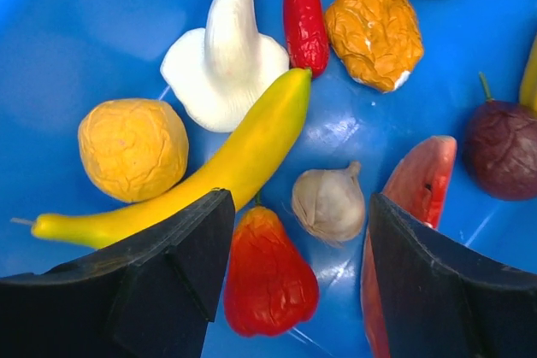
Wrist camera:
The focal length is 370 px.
depth reading for the banana (m) = 0.218
the red chili at <304, 26> from gripper fingertips (m) = 0.126
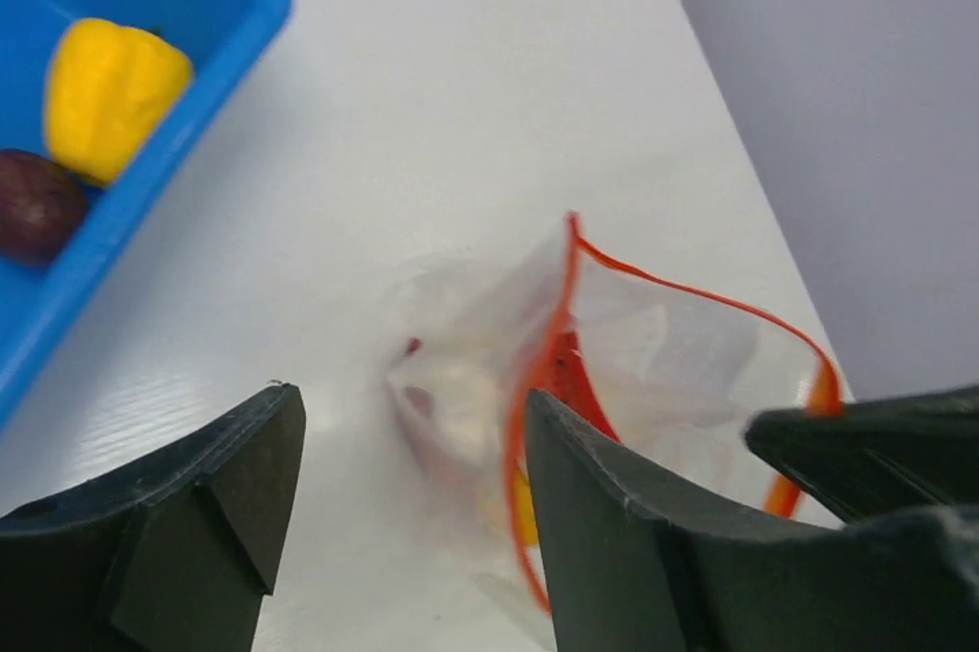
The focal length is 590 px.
depth reading for the yellow pepper at <118, 80> (m) = 0.317
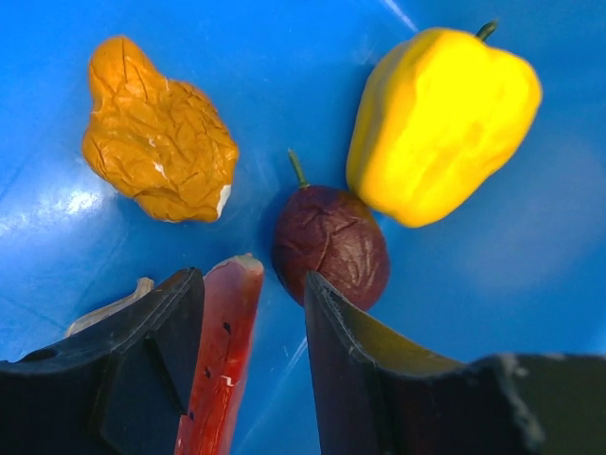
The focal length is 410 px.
depth reading for the yellow pepper (m) = 0.172
